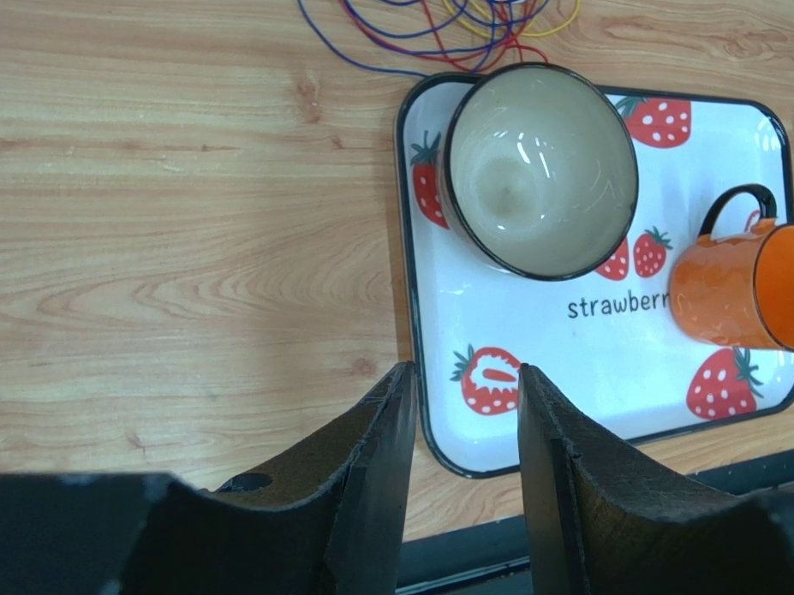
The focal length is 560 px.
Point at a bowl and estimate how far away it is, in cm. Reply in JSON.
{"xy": [540, 158], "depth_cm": 37.7}
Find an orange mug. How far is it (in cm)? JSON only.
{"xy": [749, 306], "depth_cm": 36.9}
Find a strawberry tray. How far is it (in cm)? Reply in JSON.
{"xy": [653, 383], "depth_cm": 43.6}
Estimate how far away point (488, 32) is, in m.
0.39
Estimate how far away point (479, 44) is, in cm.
38.8
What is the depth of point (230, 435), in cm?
32.0
